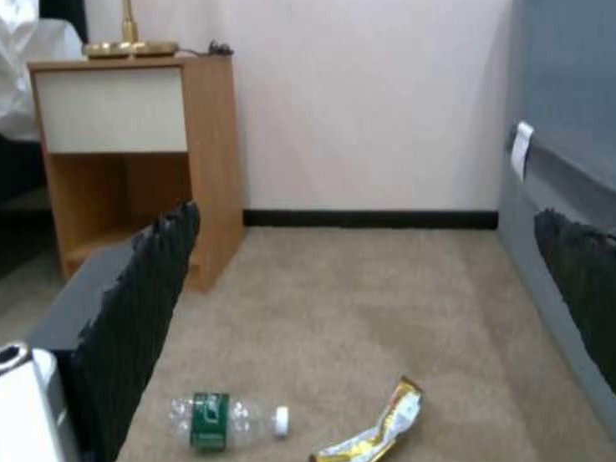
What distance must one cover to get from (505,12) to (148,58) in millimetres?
984

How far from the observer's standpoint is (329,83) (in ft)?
4.211

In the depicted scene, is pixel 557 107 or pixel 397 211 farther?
pixel 397 211

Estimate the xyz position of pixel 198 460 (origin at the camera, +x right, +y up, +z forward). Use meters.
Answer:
(-0.169, -0.268, 0.650)

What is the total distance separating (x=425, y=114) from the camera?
1.254 m

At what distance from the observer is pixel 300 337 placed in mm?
893

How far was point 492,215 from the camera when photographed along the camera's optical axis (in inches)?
50.60

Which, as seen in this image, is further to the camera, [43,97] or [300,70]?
[300,70]

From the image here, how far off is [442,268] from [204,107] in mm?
710

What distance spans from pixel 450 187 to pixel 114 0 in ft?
3.870

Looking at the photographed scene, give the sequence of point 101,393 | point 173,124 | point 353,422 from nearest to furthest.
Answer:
point 101,393 → point 353,422 → point 173,124

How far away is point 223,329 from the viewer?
3.055 ft

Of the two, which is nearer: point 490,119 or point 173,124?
point 173,124

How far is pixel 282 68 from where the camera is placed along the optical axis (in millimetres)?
1299

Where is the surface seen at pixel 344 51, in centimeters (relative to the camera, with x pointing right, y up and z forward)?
(11.6, 42.2, 125.5)

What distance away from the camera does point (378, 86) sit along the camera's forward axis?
4.137ft

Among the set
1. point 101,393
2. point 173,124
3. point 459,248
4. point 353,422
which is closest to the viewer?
point 101,393

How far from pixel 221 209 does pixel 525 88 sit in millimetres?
861

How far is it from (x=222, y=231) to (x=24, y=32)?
2.073ft

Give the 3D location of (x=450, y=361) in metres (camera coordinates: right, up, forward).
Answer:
(0.285, -0.194, 0.798)

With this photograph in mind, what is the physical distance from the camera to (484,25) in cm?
116.8

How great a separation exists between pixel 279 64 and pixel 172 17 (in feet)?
1.196

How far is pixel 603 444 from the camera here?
0.616m
